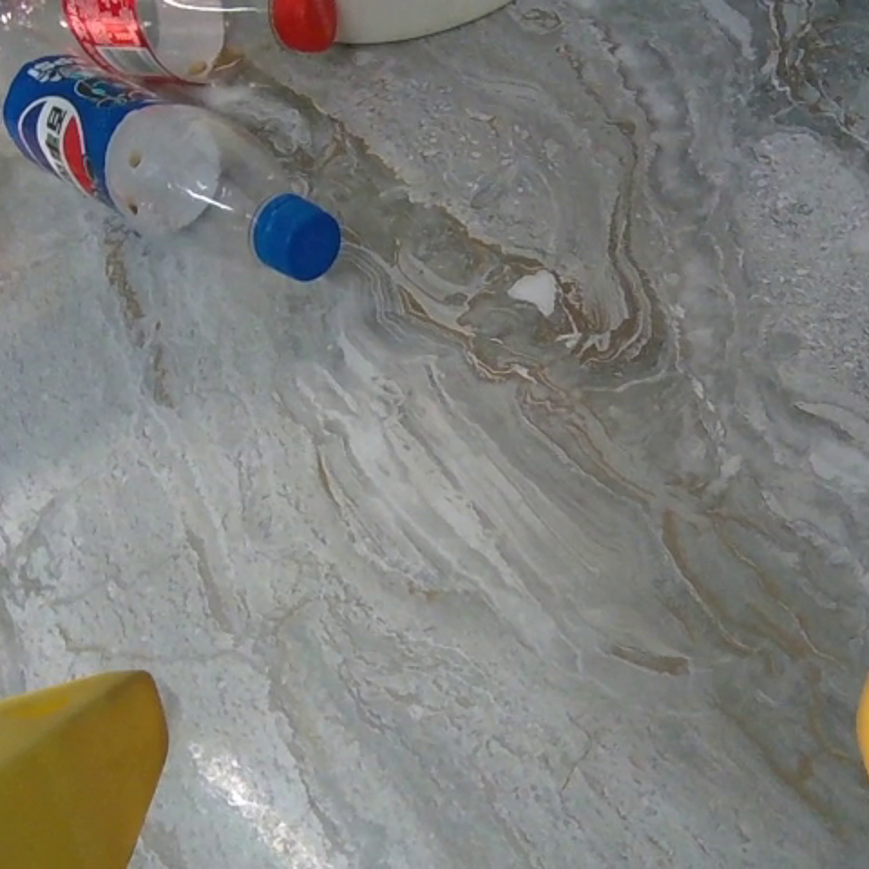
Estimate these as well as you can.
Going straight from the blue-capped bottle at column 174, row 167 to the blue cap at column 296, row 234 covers 55 mm.
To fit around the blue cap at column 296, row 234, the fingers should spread 34 mm.
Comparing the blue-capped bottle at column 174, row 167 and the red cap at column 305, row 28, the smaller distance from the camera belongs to the blue-capped bottle.
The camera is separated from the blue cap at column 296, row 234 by 268 mm.
